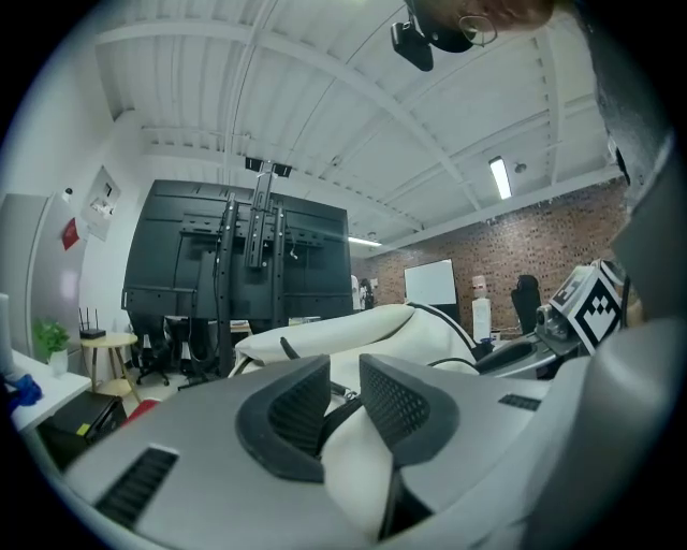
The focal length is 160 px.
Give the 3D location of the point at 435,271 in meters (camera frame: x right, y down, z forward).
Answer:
(1.973, -0.010, 3.174)

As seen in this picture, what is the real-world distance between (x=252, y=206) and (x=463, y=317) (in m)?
4.135

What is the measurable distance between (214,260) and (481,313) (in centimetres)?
381.7

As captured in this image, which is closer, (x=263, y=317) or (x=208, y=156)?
(x=263, y=317)

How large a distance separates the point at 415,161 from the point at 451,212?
6.983 feet

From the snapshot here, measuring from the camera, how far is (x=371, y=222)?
161.20 inches

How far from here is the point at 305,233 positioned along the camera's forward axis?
2.584 feet

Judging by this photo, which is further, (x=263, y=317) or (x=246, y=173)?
(x=246, y=173)

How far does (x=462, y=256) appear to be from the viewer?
321.4 centimetres

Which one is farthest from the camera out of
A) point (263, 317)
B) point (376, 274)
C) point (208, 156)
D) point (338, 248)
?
point (376, 274)

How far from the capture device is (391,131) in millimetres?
1538

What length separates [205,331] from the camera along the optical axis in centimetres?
119.1

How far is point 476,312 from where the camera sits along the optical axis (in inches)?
101.28

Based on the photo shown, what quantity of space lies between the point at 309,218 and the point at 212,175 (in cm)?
240.7

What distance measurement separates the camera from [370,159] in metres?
2.016

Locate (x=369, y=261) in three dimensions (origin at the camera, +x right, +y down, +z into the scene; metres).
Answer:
(0.966, -0.363, 5.696)

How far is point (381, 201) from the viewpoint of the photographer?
3.135 m

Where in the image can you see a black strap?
[341,417]
